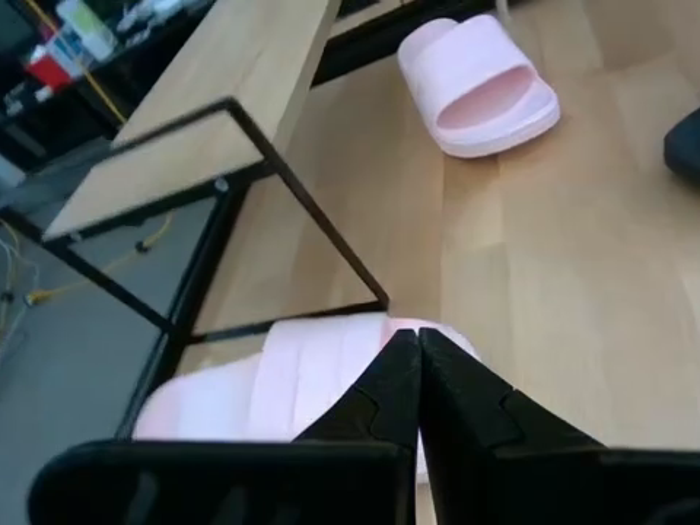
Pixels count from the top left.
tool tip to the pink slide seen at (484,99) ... 33 cm
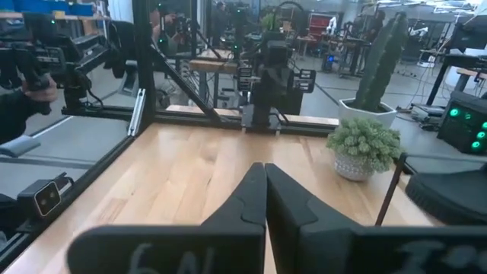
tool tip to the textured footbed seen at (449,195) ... 24 cm
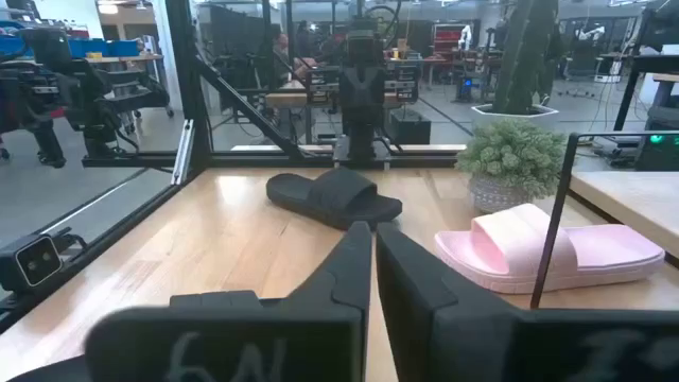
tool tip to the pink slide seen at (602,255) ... 40 cm
